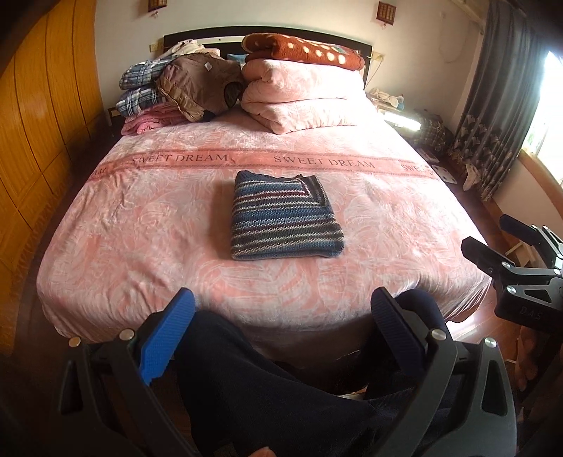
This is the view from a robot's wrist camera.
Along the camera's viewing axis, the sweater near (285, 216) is 50 cm out.
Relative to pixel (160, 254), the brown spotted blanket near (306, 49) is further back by 23 cm.
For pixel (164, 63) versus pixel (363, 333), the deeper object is pixel (164, 63).
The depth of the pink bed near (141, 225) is 50 cm.
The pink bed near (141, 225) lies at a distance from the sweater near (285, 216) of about 39 cm.
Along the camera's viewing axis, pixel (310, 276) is 46 cm out.
